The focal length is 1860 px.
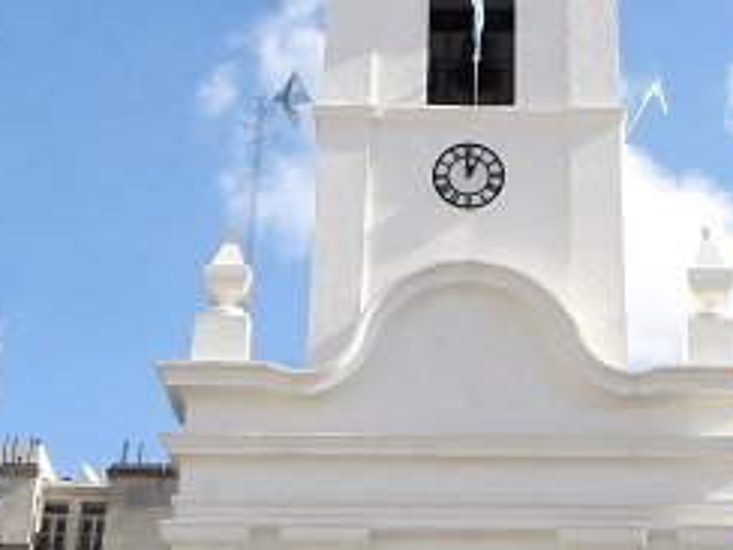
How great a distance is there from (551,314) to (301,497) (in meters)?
4.10

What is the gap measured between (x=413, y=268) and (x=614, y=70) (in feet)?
14.5

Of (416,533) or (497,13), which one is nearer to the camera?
(416,533)

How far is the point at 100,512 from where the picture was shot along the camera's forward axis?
4791 cm

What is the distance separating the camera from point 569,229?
86.9 feet

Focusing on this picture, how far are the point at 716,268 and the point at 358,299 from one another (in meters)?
5.06

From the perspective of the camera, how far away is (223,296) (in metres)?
26.3

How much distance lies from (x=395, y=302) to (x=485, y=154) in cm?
324

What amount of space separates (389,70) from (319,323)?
169 inches

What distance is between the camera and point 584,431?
24.4m

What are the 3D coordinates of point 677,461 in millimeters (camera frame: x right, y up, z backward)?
(4051, -2427, -24067)

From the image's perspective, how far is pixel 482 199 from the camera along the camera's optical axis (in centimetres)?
2689

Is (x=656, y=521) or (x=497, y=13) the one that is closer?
(x=656, y=521)

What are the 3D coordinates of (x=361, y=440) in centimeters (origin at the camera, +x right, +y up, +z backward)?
(-5, -215, -2435)

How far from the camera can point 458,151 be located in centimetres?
2727

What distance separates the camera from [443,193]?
27.0m

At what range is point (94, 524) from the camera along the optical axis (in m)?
47.7

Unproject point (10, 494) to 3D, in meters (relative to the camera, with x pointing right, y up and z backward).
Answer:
(-8.77, -5.42, -46.70)

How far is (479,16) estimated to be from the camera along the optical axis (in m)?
27.4

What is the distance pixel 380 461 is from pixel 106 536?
2227 cm
